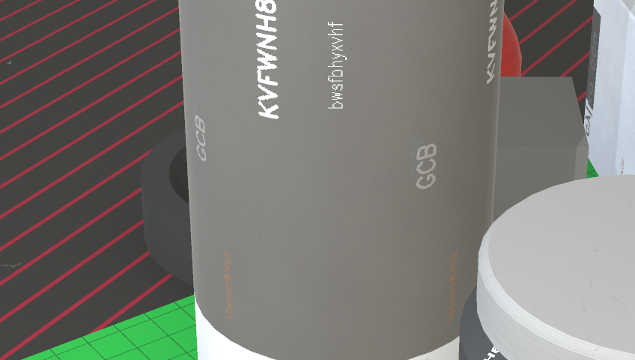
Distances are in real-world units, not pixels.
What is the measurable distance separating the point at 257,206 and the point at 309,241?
0.054 ft

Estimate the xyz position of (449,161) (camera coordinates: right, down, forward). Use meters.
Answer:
(0.035, -0.005, 0.430)

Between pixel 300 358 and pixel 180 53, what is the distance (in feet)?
0.991

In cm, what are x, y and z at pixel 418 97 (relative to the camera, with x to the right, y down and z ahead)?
(2.6, -2.1, 41.5)

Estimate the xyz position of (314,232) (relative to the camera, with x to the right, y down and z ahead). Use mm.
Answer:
(-1, 14, 430)

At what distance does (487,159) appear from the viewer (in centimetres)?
44.6

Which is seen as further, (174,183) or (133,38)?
(133,38)

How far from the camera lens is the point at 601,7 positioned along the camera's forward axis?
604 mm

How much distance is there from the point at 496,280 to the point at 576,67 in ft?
1.257

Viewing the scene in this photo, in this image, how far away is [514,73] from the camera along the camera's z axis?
24.51 inches

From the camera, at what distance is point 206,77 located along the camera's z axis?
427 mm

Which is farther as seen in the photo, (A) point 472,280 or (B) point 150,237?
(B) point 150,237

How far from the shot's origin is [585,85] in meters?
0.697

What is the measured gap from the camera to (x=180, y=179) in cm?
60.1

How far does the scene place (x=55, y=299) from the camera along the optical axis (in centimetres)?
55.6

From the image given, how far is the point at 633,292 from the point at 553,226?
0.030 meters

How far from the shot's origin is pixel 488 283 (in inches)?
13.54

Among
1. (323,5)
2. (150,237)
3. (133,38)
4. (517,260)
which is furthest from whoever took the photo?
(133,38)

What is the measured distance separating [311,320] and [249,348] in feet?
0.078

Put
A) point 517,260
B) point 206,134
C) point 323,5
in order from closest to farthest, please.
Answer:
point 517,260 < point 323,5 < point 206,134

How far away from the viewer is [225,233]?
44.5 centimetres

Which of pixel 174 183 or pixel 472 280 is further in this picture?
pixel 174 183

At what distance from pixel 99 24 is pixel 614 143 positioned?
26.8 centimetres
